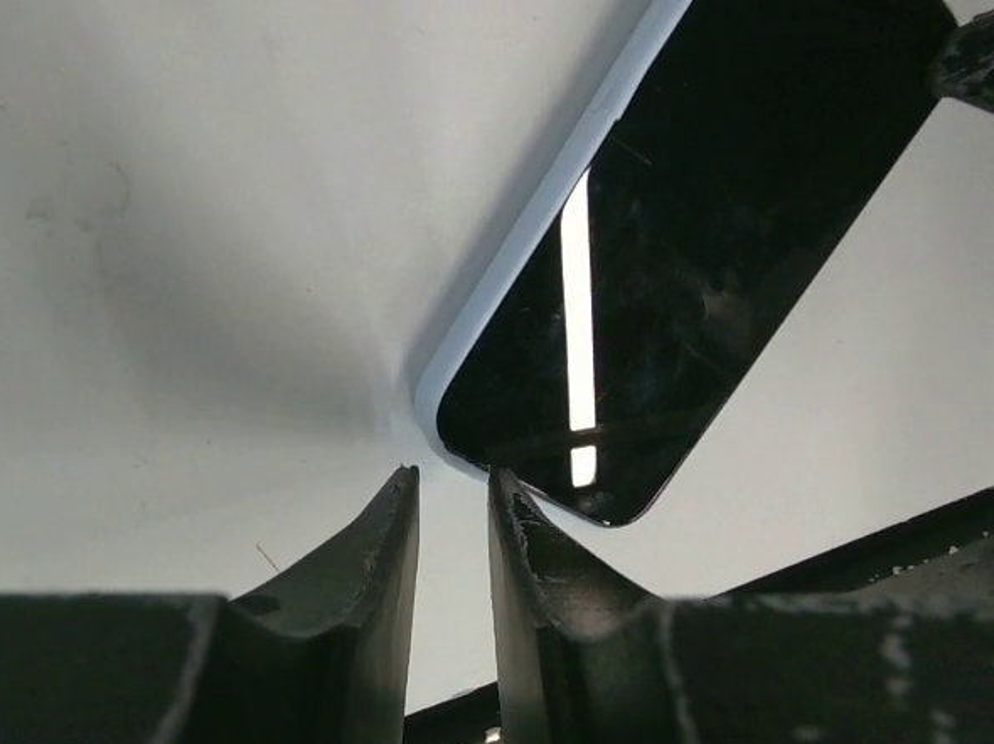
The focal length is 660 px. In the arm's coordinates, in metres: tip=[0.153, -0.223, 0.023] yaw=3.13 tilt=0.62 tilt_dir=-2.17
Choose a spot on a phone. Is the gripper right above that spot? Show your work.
Phone: at (745, 125)
Spot straight below the gripper: (429, 456)
Error right in the picture ≈ 0.077 m
Error up in the picture ≈ 0.075 m
Picture right, in the arm's axes = (cos(yaw), sin(yaw)) = (cos(3.13), sin(3.13)) = (-1.000, 0.012)
Picture up, in the arm's axes = (-sin(yaw), cos(yaw)) = (-0.012, -1.000)
Move = error right * picture right + error up * picture up = 0.077 * (-1.000, 0.012) + 0.075 * (-0.012, -1.000) = (-0.078, -0.074) m
Target = tip + move = (0.153, -0.223) + (-0.078, -0.074) = (0.075, -0.297) m
Length of the move = sqrt((-0.078)^2 + (-0.074)^2) = 0.108 m
Lined up (within 0.02 m)? 0.108 >= 0.02, so no
